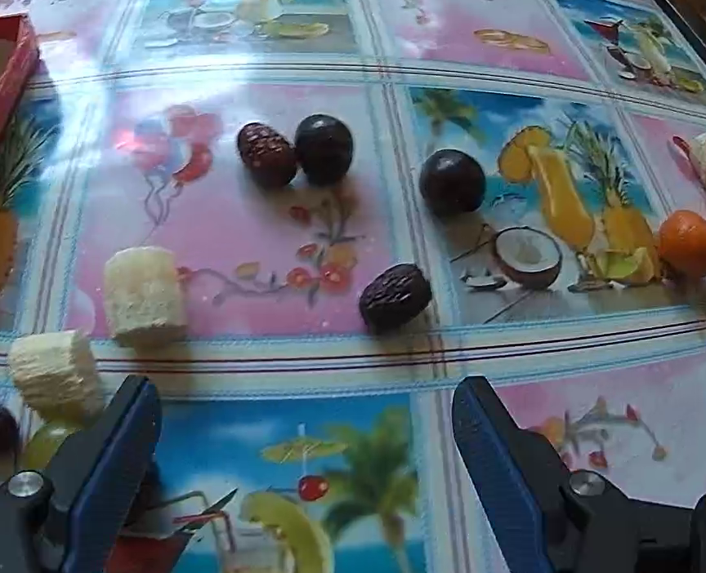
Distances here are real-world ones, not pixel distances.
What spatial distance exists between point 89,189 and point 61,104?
0.062 m

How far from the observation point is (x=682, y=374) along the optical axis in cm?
18.4

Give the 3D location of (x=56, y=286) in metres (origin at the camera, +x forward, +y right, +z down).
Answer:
(0.165, -0.110, 0.002)

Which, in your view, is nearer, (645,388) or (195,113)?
(645,388)

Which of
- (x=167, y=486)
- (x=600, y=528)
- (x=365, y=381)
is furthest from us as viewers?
(x=365, y=381)

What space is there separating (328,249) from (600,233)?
0.414 ft

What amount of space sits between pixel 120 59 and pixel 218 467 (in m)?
0.207

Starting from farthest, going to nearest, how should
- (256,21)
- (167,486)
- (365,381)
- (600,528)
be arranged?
(256,21), (365,381), (167,486), (600,528)

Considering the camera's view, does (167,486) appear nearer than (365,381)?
Yes

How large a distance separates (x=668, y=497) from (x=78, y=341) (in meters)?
0.221

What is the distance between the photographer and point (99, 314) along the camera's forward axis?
0.163 m

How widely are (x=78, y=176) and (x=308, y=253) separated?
105 mm

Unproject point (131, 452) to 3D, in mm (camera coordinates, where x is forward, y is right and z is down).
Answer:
(89, -43, 34)

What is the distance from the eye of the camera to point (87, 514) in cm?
6.6

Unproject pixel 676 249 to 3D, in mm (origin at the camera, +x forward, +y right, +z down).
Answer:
(194, 147, -14)

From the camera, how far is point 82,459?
78mm

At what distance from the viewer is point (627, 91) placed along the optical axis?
0.269 metres

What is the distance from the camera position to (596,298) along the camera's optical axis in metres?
0.195

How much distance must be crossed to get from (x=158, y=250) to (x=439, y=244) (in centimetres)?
10.6

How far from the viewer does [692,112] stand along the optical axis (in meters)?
0.276

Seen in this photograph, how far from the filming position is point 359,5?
0.269m

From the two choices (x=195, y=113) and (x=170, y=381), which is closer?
(x=170, y=381)

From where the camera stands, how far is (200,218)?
0.613 feet
